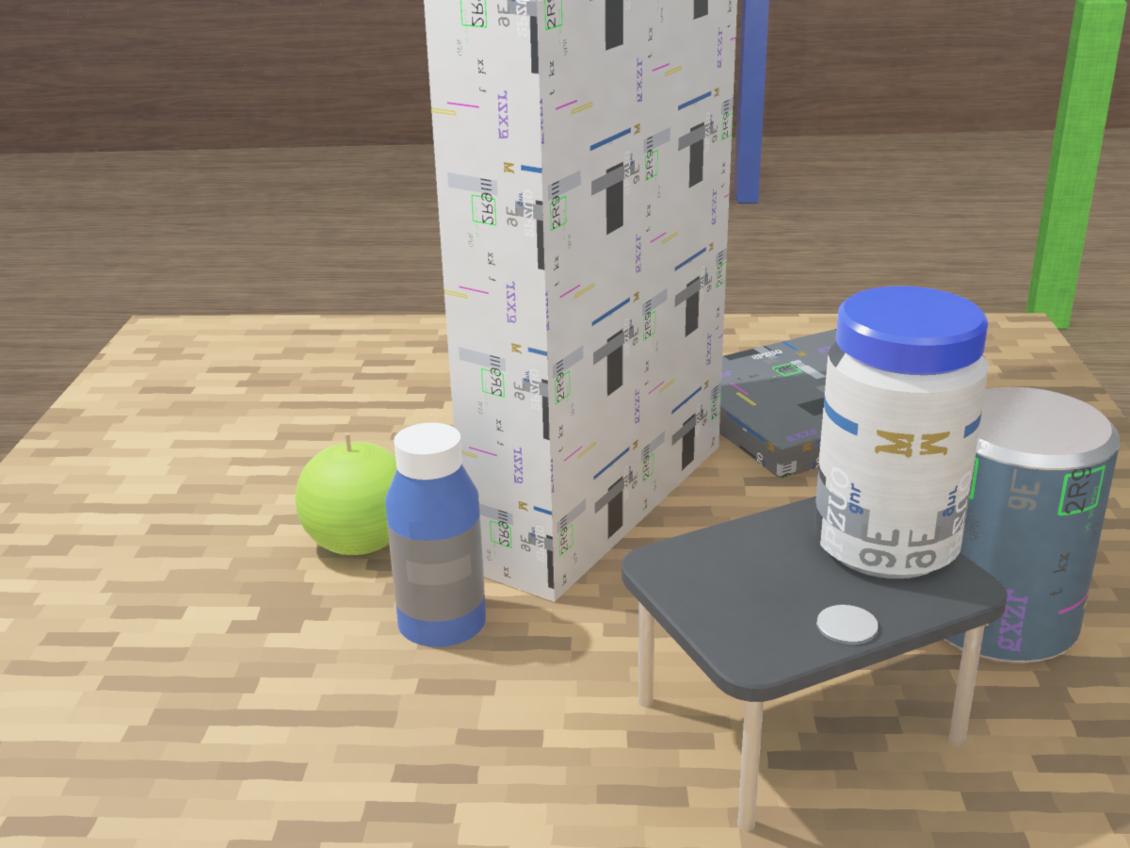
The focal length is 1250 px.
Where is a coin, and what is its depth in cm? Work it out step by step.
Location: (847, 625)
Edge pixels: (817, 624), (878, 624)
Apparent size = 878 - 817 = 61 px
Real size ≈ 2.3 cm
Distance = focal length × real size / apparent size = 1250 × 2.3 / 61 = 47.1 cm
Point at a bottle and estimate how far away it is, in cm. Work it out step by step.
Location: (435, 539)
Edge pixels: (425, 423), (445, 645)
Apparent size = √((445 - 425)² + (645 - 423)²) = 223 px
Real size ≈ 10.8 cm
Distance = focal length × real size / apparent size = 1250 × 10.8 / 223 = 60.5 cm
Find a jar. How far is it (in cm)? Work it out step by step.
Location: (900, 430)
Edge pixels: (876, 576), (919, 287)
Apparent size = √((919 - 876)² + (576 - 287)²) = 292 px
Real size ≈ 11.6 cm
Distance = focal length × real size / apparent size = 1250 × 11.6 / 292 = 49.7 cm
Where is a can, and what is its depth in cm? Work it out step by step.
Location: (1038, 516)
Edge pixels: (1014, 662), (1056, 393)
Apparent size = √((1056 - 1014)² + (662 - 393)²) = 272 px
Real size ≈ 12.4 cm
Distance = focal length × real size / apparent size = 1250 × 12.4 / 272 = 57.0 cm
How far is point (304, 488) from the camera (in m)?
0.647
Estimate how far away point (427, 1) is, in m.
0.521
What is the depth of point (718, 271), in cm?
70.5
